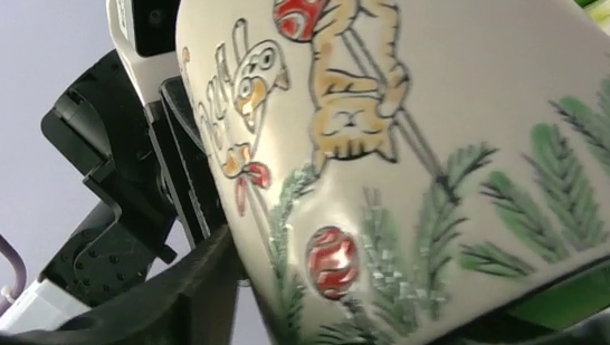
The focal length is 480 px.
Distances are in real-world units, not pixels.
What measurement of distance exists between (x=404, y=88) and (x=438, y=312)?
4.1 centimetres

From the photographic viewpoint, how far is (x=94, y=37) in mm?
652

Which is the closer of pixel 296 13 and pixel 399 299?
pixel 399 299

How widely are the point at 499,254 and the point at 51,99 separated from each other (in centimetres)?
70.0

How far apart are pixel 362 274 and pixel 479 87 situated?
4.0 centimetres

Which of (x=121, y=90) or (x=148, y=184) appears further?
(x=148, y=184)

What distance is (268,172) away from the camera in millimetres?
103

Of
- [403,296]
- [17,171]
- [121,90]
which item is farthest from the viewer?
[17,171]

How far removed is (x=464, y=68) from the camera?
0.298 ft

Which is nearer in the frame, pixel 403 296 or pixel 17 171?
pixel 403 296

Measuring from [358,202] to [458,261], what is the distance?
21mm

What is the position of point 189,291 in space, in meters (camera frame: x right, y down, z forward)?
(-0.022, 0.022, 0.090)

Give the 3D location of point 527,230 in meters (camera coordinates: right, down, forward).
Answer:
(0.036, 0.009, 0.077)

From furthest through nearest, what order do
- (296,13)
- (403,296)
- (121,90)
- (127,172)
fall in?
1. (127,172)
2. (121,90)
3. (296,13)
4. (403,296)

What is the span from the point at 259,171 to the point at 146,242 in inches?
8.83

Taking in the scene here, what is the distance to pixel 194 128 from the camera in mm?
212

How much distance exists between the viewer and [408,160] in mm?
88

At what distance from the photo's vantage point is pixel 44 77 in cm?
64.9

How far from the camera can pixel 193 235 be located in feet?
0.775

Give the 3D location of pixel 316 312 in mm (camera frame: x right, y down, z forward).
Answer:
(2, 26, 89)

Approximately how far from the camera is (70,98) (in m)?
0.281

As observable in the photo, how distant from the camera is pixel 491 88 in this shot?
0.088 m

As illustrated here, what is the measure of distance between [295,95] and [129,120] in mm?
212
